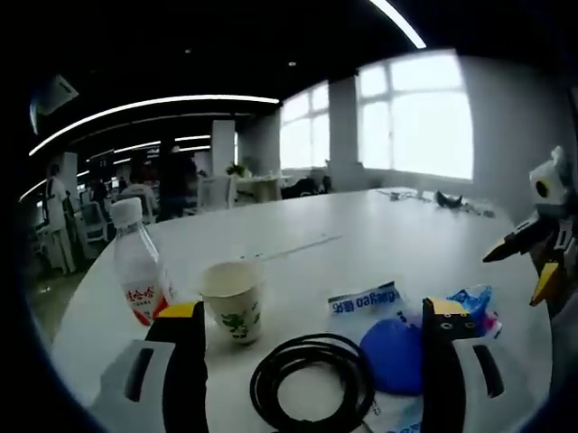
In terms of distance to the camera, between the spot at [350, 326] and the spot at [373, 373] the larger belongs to the spot at [350, 326].
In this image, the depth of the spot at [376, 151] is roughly 2.540 m.
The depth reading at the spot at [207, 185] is 1.736 m.
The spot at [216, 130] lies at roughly 4.796 m from the camera.
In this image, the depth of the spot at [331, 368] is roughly 0.151 m.
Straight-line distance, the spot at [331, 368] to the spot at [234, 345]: 0.113 m.
